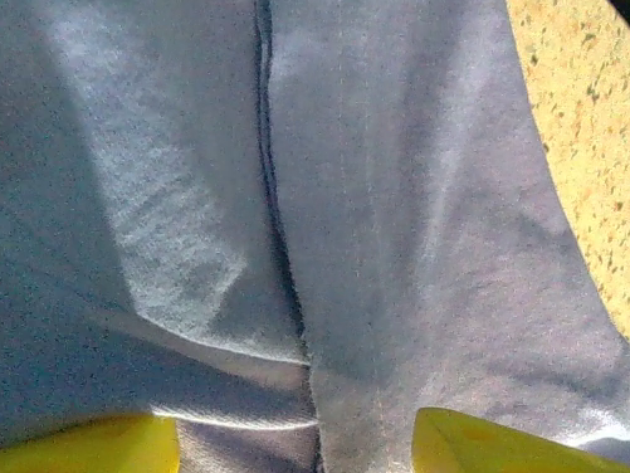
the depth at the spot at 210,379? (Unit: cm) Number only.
9.5
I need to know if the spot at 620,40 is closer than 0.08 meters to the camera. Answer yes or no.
no
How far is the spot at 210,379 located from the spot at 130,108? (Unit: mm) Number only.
53
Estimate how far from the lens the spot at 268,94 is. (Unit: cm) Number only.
9.7
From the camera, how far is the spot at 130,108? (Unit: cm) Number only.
8.4
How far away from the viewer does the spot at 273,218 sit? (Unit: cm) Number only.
10.0
